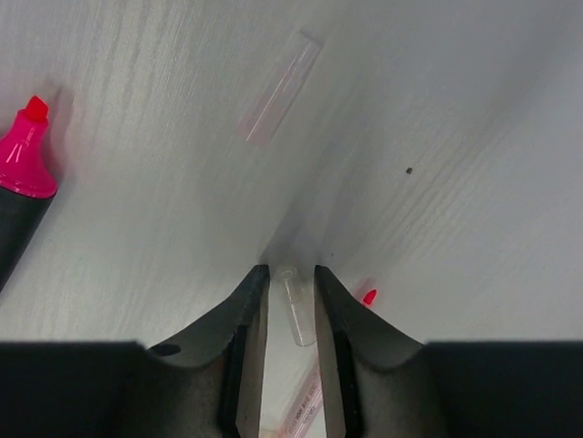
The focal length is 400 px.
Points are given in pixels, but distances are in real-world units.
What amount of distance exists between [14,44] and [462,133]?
13.5 centimetres

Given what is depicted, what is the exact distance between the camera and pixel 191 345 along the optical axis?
0.076 m

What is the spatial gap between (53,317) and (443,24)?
6.87 inches

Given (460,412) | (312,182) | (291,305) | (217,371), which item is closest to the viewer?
(460,412)

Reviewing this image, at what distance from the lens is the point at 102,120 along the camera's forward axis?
123mm

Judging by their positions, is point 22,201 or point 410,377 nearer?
point 410,377

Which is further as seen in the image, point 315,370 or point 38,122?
point 315,370

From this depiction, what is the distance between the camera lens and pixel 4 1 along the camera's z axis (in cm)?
10.8

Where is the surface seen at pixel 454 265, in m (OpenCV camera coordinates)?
(0.062, 0.018, 0.150)

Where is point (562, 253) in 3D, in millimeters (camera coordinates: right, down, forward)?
(102, 13, 148)

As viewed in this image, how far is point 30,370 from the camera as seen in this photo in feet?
0.108

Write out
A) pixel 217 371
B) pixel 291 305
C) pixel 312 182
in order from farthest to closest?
pixel 291 305
pixel 312 182
pixel 217 371

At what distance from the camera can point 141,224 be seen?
0.140 m

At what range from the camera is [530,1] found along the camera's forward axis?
4.31 inches

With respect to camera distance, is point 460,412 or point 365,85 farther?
point 365,85

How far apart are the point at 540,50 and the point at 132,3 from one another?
0.383ft

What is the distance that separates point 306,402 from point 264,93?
14.0 cm

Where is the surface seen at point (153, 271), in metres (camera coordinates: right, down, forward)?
(-0.052, 0.020, 0.150)

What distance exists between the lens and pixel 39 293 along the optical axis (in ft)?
0.505

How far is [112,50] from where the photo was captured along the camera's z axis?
0.114 m

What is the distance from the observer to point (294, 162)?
130mm

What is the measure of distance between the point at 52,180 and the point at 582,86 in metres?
0.168

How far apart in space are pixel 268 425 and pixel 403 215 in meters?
0.126
